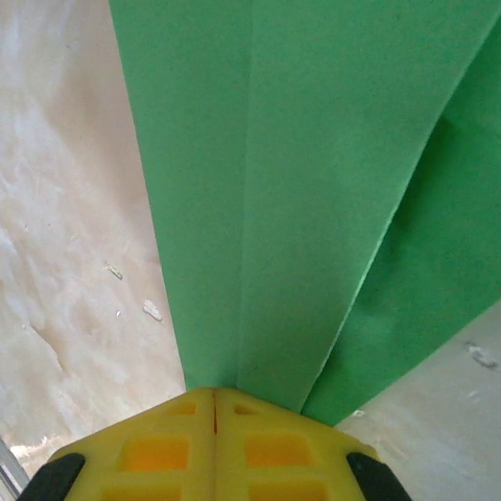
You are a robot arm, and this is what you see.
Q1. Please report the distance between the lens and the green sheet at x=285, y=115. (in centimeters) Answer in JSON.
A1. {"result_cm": 7.1}

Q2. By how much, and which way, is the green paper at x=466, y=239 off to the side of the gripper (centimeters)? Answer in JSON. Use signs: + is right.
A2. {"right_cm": 3.5}

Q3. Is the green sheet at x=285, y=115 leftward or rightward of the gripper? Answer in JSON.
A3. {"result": "right"}

